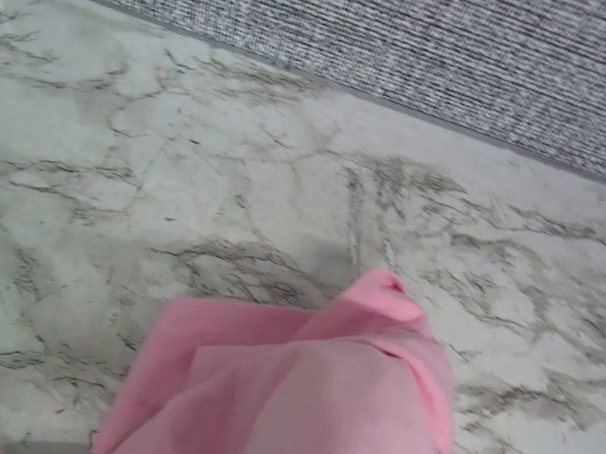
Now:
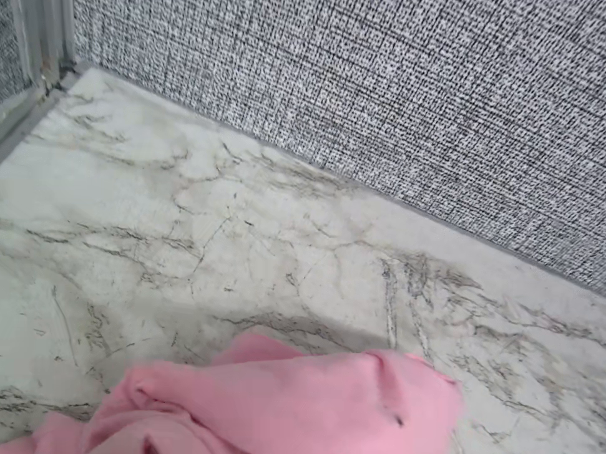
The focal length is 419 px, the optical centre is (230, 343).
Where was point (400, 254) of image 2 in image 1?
[370, 161]
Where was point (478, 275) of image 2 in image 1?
[463, 177]
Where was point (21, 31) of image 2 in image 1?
out of view
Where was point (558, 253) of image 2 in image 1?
[567, 141]
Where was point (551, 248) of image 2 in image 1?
[558, 136]
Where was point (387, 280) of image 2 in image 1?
[352, 192]
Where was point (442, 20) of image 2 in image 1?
out of view
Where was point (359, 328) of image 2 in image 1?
[317, 249]
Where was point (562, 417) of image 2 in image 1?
[546, 329]
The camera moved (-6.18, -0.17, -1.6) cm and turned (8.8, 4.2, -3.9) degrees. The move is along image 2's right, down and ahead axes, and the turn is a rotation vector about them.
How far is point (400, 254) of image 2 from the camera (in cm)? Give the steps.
Match in image 1: (370, 161)
Lens distortion: small, but non-square pixels can throw off triangulation
Depth by eye ≈ 40.0 cm
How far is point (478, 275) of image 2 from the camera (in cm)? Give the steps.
Match in image 1: (463, 177)
Lens distortion: small, but non-square pixels can throw off triangulation
Depth by eye ≈ 41.5 cm
